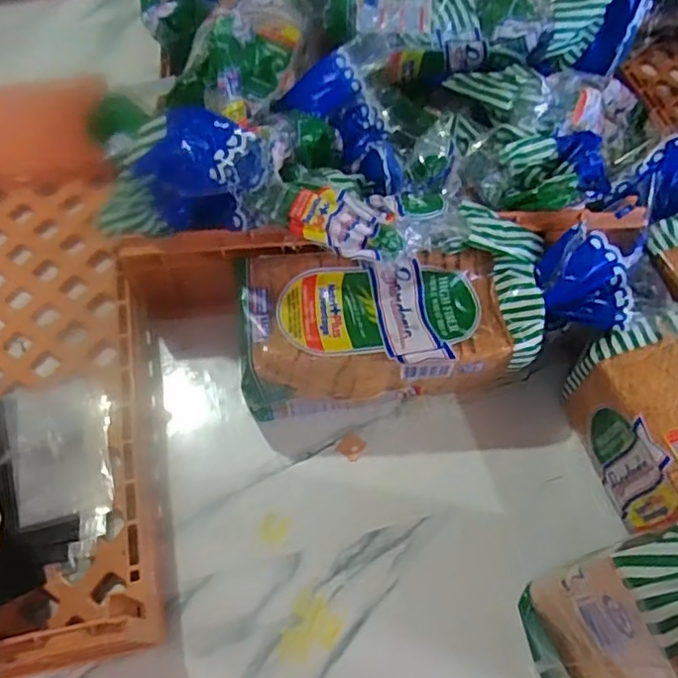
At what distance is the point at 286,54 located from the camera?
26.82 inches

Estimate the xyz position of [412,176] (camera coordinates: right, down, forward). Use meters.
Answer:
(0.075, -0.164, 0.621)

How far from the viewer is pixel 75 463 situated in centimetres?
56.1

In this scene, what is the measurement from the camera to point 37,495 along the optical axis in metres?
0.543

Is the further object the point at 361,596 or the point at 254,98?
the point at 254,98

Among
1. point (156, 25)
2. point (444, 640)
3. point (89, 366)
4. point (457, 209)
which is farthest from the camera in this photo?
point (156, 25)

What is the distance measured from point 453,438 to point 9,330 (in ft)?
1.545

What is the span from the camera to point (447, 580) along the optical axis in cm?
53.0

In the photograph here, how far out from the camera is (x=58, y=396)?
1.978ft

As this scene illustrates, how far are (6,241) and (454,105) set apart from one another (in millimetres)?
536

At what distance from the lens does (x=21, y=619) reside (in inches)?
19.18

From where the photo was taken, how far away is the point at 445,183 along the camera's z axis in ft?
1.992

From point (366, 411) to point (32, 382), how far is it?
1.100 feet

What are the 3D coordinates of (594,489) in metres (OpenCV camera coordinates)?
(0.239, 0.140, 0.572)

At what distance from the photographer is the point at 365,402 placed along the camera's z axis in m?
0.590

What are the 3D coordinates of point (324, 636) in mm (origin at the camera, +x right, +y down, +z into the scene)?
(-12, 246, 505)

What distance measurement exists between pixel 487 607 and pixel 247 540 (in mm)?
214

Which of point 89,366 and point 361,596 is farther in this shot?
point 89,366

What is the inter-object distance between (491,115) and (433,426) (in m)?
0.325

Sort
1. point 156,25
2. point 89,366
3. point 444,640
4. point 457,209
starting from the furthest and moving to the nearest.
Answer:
point 156,25 → point 89,366 → point 457,209 → point 444,640

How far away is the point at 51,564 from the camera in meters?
0.514

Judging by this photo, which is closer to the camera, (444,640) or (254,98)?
(444,640)

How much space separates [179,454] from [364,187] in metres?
0.316
